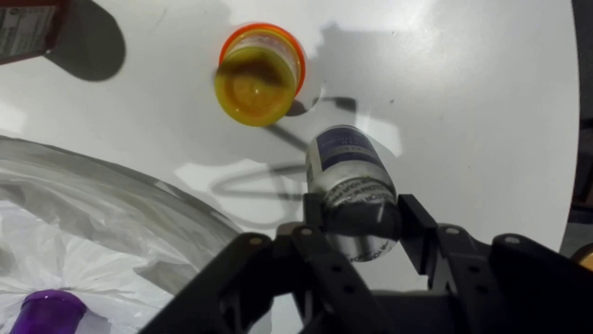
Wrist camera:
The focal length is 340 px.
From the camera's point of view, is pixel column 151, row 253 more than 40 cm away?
No.

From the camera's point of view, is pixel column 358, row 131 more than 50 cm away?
No.

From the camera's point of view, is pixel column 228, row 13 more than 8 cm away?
Yes.

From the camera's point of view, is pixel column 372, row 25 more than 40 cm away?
No.

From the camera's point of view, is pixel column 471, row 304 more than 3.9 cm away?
Yes.

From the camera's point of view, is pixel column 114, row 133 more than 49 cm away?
No.

